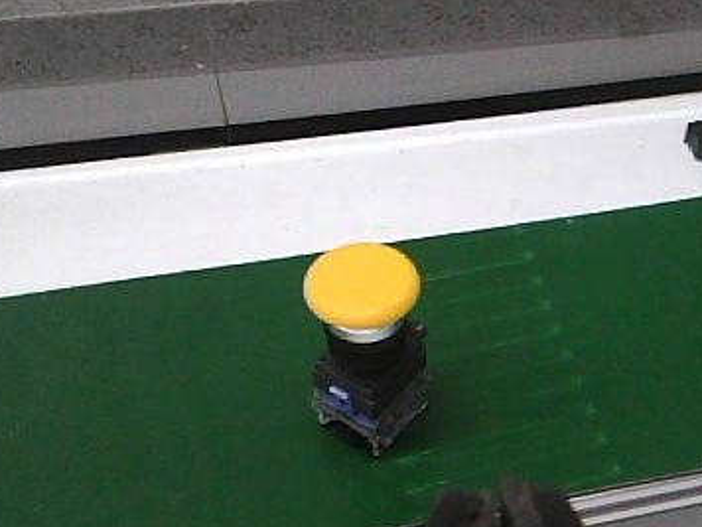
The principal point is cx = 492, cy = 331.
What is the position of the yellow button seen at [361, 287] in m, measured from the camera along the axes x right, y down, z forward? (-0.043, -0.014, 0.314)
